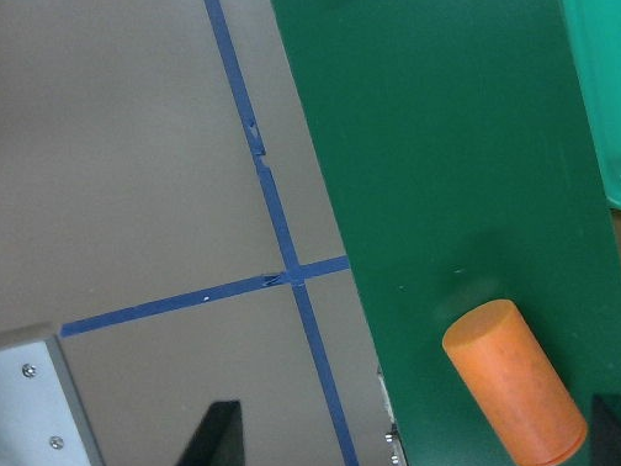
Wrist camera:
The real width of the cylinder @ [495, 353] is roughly 4.4 cm.
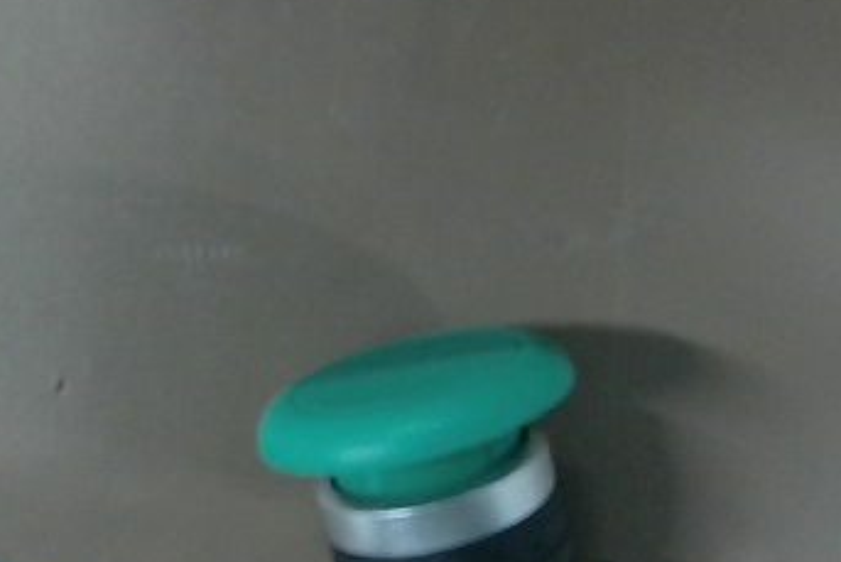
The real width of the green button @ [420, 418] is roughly 2.0 cm.
